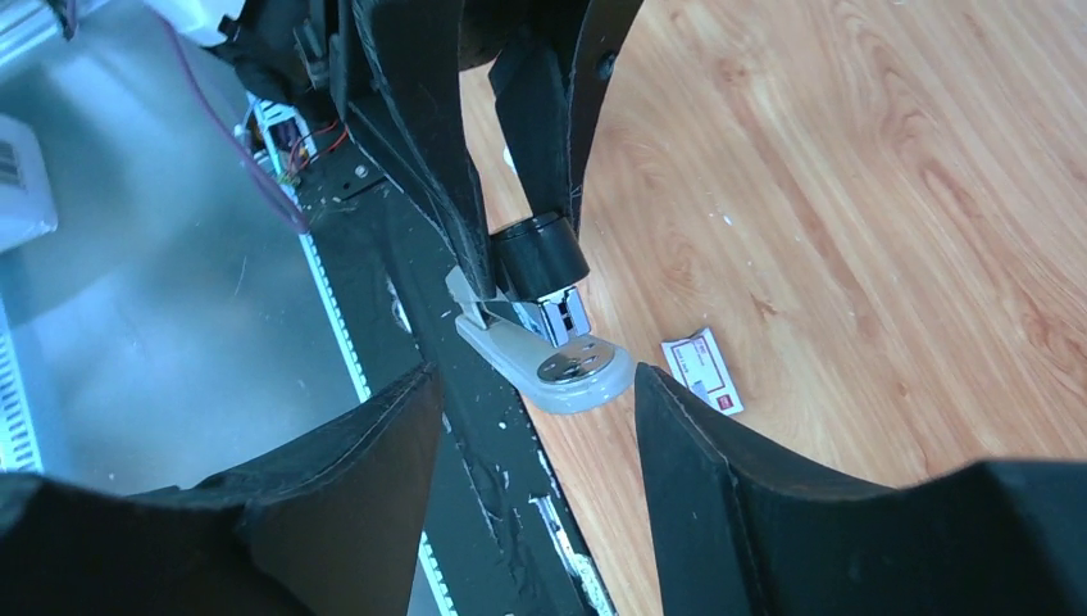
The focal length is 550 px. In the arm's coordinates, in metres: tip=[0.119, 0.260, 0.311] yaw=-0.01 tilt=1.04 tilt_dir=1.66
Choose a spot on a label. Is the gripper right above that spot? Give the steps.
Label: at (692, 353)
Going straight down, the gripper lands at: (543, 375)
Gap right in the image ≈ 0.070 m
Gap up in the image ≈ 0.021 m
Image right, in the arm's axes = (cos(yaw), sin(yaw)) = (cos(-0.01), sin(-0.01)) = (1.000, -0.010)
Image up, in the arm's axes = (-sin(yaw), cos(yaw)) = (0.010, 1.000)
Move = gap right * image right + gap up * image up = 0.070 * (1.000, -0.010) + 0.021 * (0.010, 1.000) = (0.070, 0.020) m
New position = tip + move = (0.119, 0.260) + (0.070, 0.020) = (0.189, 0.280) m
Length of the move = sqrt(0.070^2 + 0.020^2) = 0.073 m
Lined up (within 0.02 m)? 0.073 >= 0.02, so no
